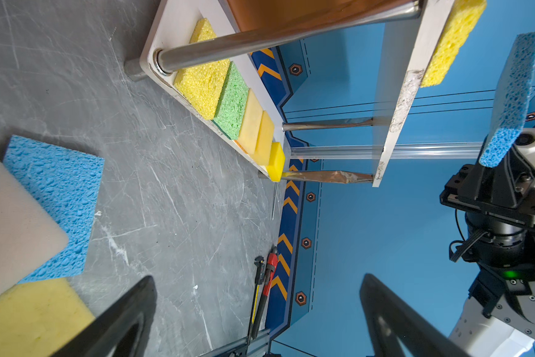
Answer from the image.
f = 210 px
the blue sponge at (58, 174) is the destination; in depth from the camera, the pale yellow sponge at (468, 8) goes farther
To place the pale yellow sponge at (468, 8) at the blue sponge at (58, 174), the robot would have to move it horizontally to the left in the image.
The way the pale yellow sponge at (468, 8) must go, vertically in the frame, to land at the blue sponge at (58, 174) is down.
